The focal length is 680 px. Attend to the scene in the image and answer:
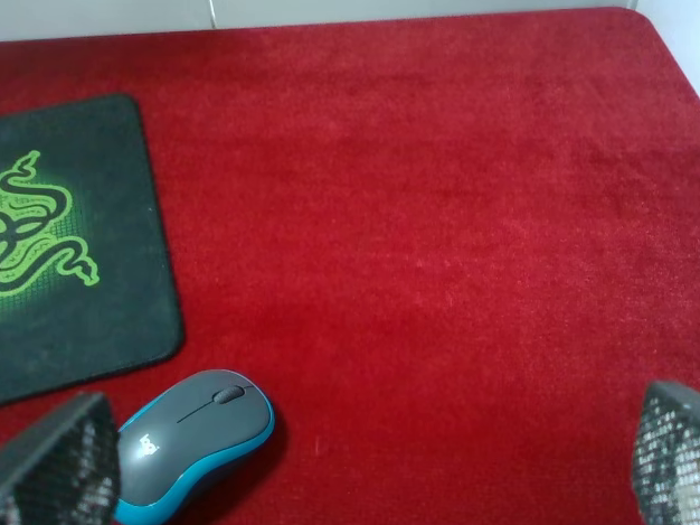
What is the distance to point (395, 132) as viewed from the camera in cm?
54.6

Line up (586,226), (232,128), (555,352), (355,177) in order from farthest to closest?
(232,128) → (355,177) → (586,226) → (555,352)

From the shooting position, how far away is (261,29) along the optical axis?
0.644 metres

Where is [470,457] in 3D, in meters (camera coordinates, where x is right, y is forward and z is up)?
(0.065, 0.372, -0.106)

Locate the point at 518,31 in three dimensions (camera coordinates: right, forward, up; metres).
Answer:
(0.155, 0.630, 0.212)

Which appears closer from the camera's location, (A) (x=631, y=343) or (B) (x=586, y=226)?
(A) (x=631, y=343)

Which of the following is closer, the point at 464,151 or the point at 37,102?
the point at 464,151

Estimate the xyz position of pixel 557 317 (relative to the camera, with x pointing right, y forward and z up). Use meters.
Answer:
(0.130, 0.428, -0.034)

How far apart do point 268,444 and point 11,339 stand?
0.583ft

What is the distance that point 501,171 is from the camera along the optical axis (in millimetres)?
513

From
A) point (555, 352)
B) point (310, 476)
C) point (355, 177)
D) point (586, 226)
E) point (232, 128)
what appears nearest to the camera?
point (310, 476)

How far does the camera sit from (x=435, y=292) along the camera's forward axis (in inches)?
17.45

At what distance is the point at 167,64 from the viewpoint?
612mm

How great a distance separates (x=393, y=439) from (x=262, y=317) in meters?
0.116

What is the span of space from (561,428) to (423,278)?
12.8cm

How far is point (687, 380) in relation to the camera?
398 millimetres

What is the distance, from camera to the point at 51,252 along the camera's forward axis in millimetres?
470

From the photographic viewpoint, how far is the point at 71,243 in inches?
18.68

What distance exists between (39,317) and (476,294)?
0.914 ft

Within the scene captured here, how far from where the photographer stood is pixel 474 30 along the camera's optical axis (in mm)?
633

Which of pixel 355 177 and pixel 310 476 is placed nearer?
pixel 310 476

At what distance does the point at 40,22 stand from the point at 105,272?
31.7cm

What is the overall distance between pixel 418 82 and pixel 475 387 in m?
0.296
